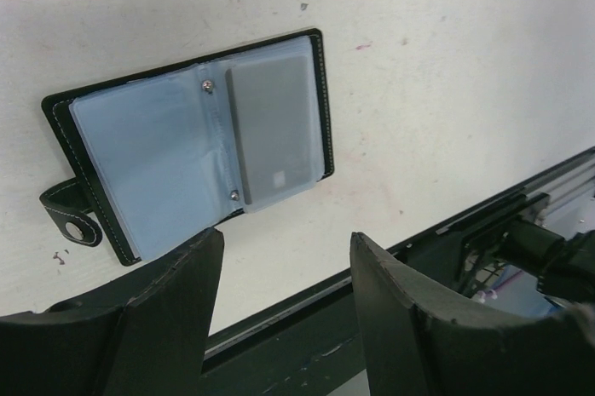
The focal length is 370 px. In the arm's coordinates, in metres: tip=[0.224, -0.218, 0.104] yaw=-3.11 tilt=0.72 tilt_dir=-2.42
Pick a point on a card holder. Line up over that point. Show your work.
Card holder: at (194, 138)
Spot straight below the gripper: (203, 167)
Gap right in the image ≈ -0.002 m
Gap up in the image ≈ 0.018 m
Image right, in the arm's axes = (cos(yaw), sin(yaw)) = (cos(-3.11), sin(-3.11)) = (-1.000, -0.032)
Image up, in the arm's axes = (-sin(yaw), cos(yaw)) = (0.032, -1.000)
Move = gap right × image right + gap up × image up = -0.002 × (-1.000, -0.032) + 0.018 × (0.032, -1.000) = (0.003, -0.018) m
Goal = tip + move = (0.224, -0.218) + (0.003, -0.018) = (0.227, -0.236) m
Distance to move = √(0.003² + (-0.018)²) = 0.018 m
Lined up before moving (within 0.02 m)? 0.018 < 0.02, so yes
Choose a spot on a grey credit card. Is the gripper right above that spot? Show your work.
Grey credit card: at (268, 84)
Spot straight below the gripper: (203, 167)
Gap right in the image ≈ 0.042 m
Gap up in the image ≈ 0.045 m
Image right, in the arm's axes = (cos(yaw), sin(yaw)) = (cos(-3.11), sin(-3.11)) = (-1.000, -0.032)
Image up, in the arm's axes = (-sin(yaw), cos(yaw)) = (0.032, -1.000)
Move = gap right × image right + gap up × image up = 0.042 × (-1.000, -0.032) + 0.045 × (0.032, -1.000) = (-0.041, -0.046) m
Goal = tip + move = (0.224, -0.218) + (-0.041, -0.046) = (0.183, -0.264) m
Distance to move = √((-0.041)² + (-0.046)²) = 0.062 m
Lined up (within 0.02 m)? 0.062 ≥ 0.02, so no
